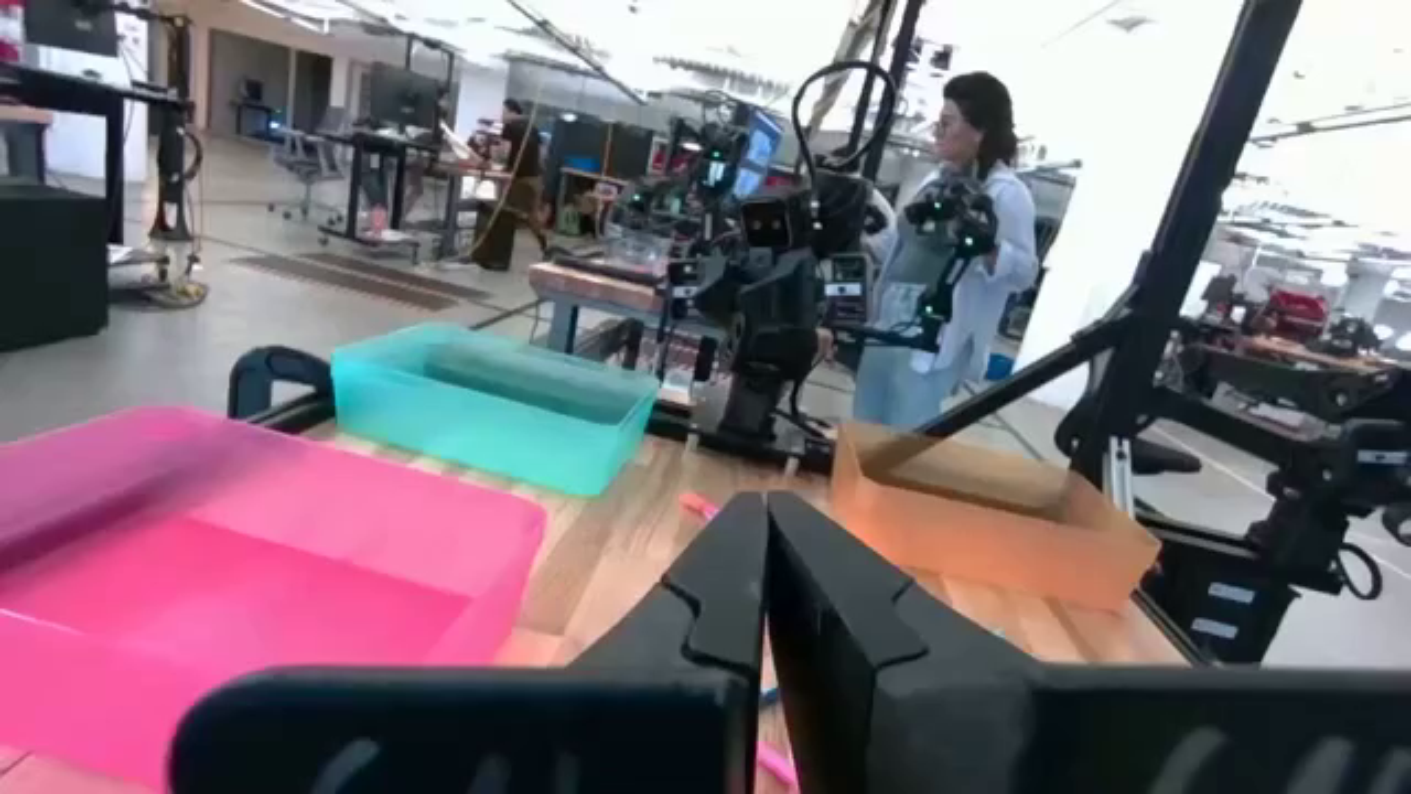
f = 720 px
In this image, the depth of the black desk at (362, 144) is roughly 4741 millimeters.
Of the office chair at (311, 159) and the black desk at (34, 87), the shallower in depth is the black desk.
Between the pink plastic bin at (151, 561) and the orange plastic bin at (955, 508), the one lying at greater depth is the orange plastic bin.
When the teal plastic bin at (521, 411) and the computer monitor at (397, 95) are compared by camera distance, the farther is the computer monitor.
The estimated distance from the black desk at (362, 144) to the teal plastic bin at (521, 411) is 5011 millimeters.
